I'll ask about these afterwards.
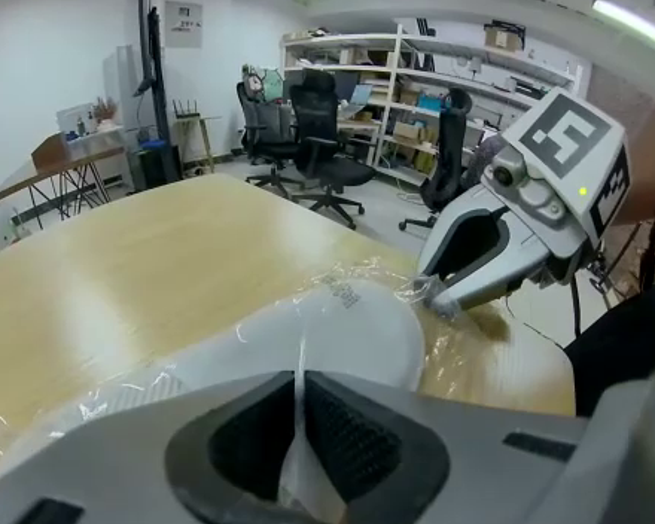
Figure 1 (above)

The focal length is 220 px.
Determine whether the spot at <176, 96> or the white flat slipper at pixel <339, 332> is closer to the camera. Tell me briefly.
The white flat slipper at pixel <339, 332>.

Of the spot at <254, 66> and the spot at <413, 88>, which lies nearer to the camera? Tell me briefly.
Closer: the spot at <254, 66>

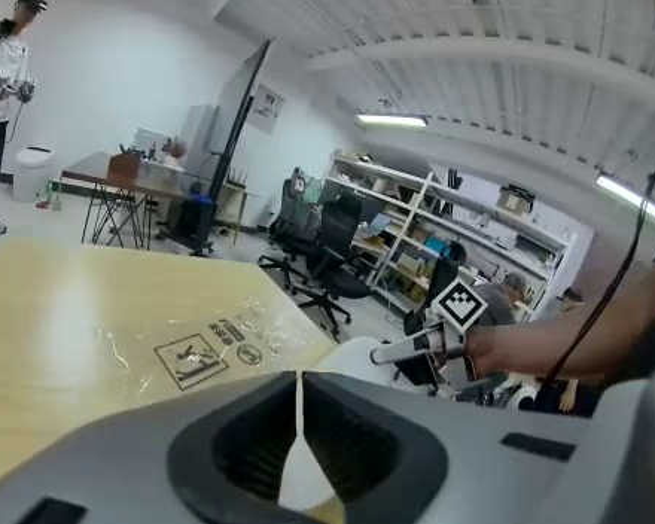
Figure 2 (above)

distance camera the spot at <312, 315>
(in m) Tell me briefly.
Roughly 2.06 m from the viewpoint.

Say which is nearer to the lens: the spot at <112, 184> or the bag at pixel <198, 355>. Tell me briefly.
Should be the bag at pixel <198, 355>.

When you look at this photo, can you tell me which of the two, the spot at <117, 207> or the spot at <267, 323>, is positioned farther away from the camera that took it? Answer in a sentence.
That's the spot at <117, 207>.

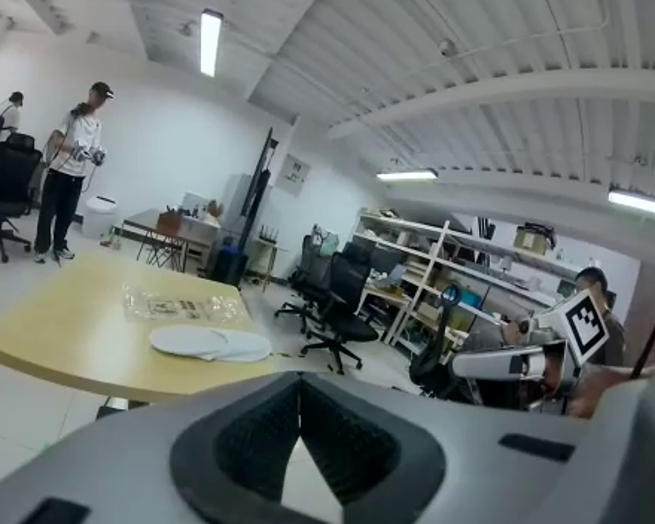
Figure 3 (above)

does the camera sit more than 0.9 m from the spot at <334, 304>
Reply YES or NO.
YES

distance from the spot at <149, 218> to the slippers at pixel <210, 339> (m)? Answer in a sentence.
It's about 1.58 m.

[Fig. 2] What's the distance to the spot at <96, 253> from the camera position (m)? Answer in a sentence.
Its depth is about 0.30 m.

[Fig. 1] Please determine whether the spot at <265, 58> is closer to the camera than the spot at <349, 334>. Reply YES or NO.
NO

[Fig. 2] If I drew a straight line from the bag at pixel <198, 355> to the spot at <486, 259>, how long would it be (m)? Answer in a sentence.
My estimate is 4.75 m.

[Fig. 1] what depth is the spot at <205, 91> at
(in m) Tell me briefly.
2.19 m, roughly.

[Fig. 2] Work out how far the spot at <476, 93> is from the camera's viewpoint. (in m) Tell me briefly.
2.07 m or so.

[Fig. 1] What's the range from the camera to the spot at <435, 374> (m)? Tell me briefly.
About 0.14 m.

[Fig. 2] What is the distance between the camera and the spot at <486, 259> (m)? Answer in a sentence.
The camera is 3.83 m from the spot at <486, 259>.

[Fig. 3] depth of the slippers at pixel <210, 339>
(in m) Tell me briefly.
Close to 0.46 m.

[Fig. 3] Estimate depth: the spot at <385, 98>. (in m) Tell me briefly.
Somewhere near 2.40 m.

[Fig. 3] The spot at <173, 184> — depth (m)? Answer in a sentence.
I'd estimate 2.79 m.

